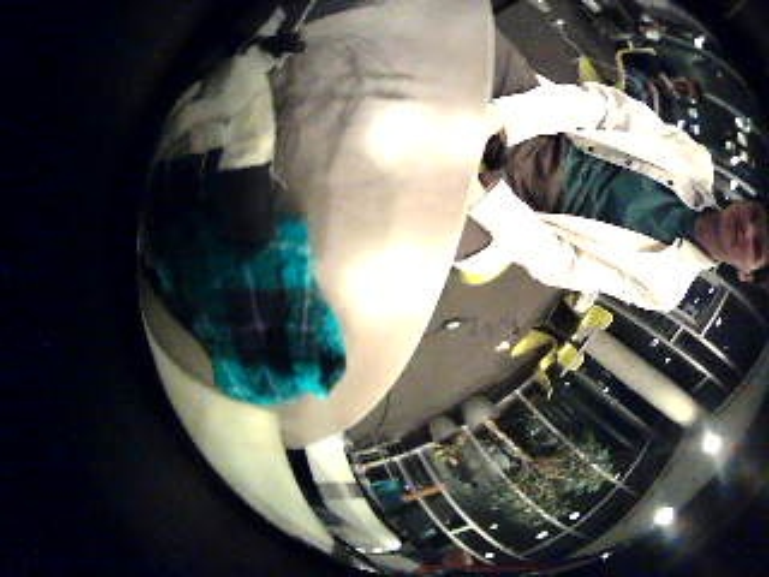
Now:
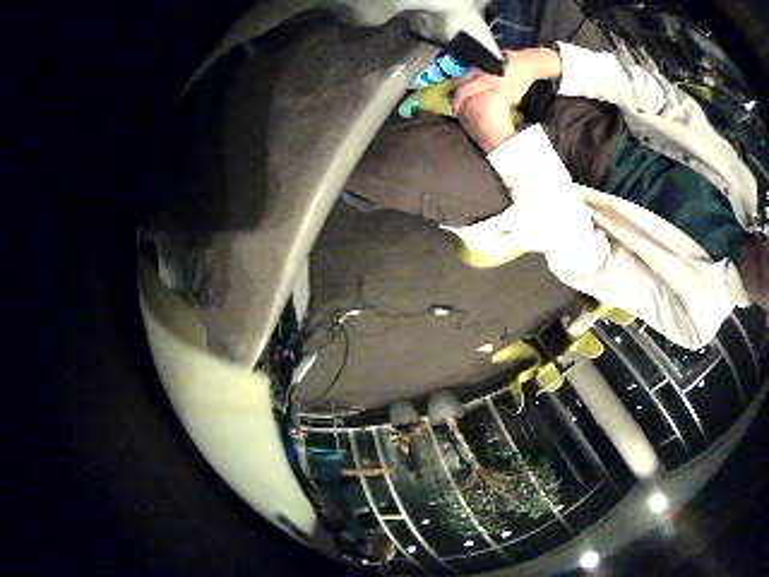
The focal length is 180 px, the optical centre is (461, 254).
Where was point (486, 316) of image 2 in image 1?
[495, 317]
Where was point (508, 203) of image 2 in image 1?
[490, 239]
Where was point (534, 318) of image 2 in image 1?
[539, 306]
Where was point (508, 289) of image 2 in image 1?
[508, 288]
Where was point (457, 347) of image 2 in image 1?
[476, 352]
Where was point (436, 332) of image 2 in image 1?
[453, 345]
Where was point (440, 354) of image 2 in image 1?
[463, 363]
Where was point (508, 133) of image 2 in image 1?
[480, 194]
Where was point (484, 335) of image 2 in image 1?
[497, 335]
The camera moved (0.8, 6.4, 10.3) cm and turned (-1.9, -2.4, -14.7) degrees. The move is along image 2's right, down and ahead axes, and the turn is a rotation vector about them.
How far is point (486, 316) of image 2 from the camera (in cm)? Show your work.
In image 1: (495, 317)
Lens distortion: small
Without the rotation = (495, 317) rotated by (1.9, 2.4, 14.7) degrees = (486, 318)
Disparity in y = 318 - 316 = 2 px, too small to triangulate
Depth ≈ 155.3 cm
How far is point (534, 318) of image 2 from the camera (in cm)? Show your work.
In image 1: (539, 306)
Lens distortion: small
Without the rotation = (539, 306) rotated by (1.9, 2.4, 14.7) degrees = (532, 320)
Disparity in x = 532 - 534 = -2 px, too small to triangulate
Depth ≈ 200.8 cm
